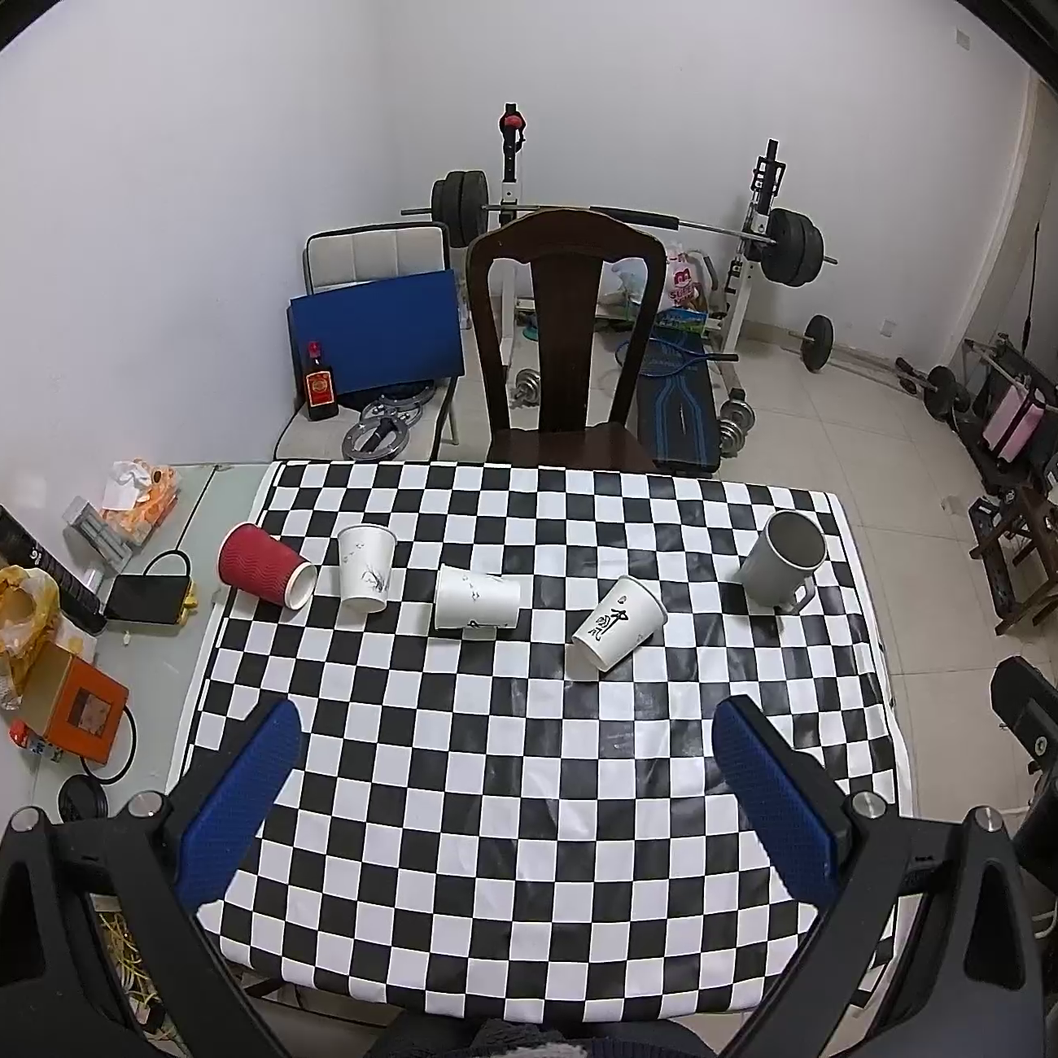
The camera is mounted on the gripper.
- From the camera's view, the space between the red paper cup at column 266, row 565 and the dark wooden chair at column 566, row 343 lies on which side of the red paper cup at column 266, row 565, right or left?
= right
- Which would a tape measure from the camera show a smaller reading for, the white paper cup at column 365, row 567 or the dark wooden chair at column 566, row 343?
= the white paper cup
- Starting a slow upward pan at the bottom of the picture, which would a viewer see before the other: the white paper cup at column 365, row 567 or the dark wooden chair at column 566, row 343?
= the white paper cup
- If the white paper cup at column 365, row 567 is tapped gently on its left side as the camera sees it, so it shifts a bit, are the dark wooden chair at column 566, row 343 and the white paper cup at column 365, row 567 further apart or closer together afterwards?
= closer together
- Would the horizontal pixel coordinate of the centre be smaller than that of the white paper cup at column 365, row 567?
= no
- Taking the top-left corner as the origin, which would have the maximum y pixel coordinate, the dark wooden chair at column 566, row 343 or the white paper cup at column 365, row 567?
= the white paper cup
